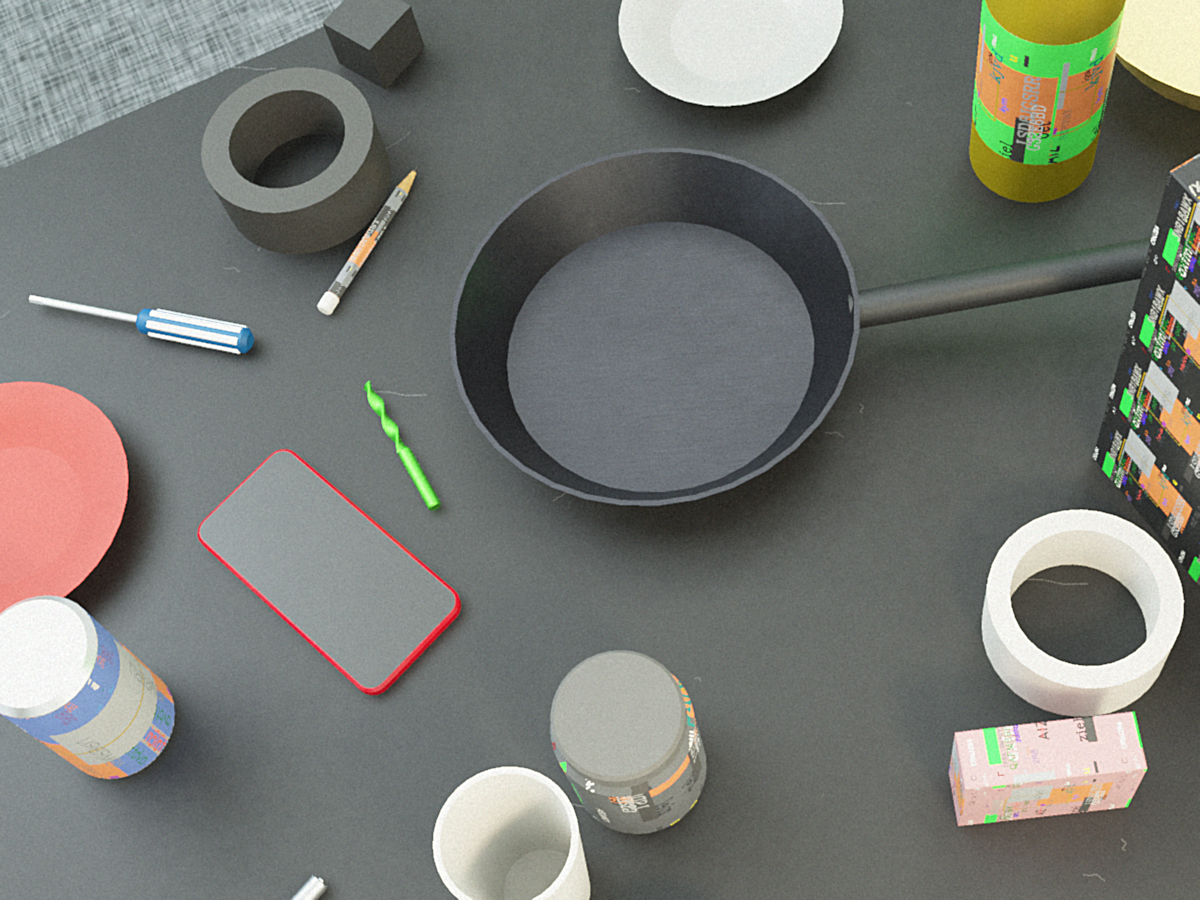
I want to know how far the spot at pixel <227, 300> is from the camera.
112.7 centimeters

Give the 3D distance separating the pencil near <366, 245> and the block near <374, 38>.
14.2 centimeters

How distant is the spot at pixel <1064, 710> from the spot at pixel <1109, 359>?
21.8 centimeters

